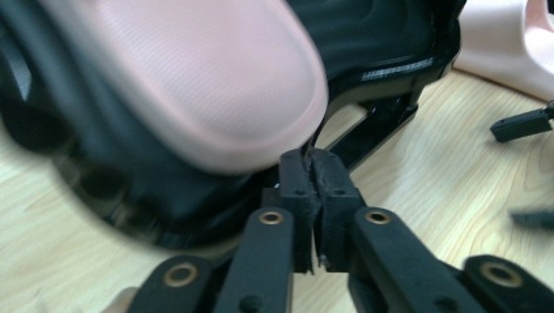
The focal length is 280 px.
The segment joining the surface at [484, 215] and the surface at [230, 60] has a length of 23.9 cm.
From where the picture was taken, the surface at [150, 98] is about 11.5 cm away.
Along the camera's viewing axis, the surface at [380, 46] is 20.2 cm out.
The distance from the camera to the surface at [230, 60] is 12.6 cm.
Seen from the camera, the surface at [484, 215] lies further off than the surface at [233, 103] by about 11.3 cm.
In the real scene, the surface at [366, 118] and the surface at [233, 103] are separated by 19.9 cm, point to point.
The photo places the surface at [24, 221] at a depth of 25.0 cm.
